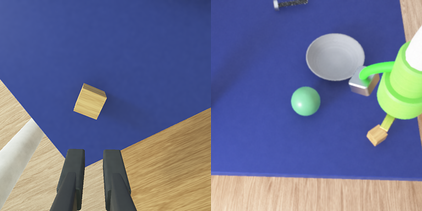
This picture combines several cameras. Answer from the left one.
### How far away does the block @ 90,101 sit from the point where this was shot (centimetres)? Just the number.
15.5

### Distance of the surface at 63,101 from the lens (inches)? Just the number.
7.2

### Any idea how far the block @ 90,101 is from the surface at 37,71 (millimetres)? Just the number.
79

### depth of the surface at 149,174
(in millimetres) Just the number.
447

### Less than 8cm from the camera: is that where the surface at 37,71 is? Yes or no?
No

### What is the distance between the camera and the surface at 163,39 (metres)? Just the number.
0.169

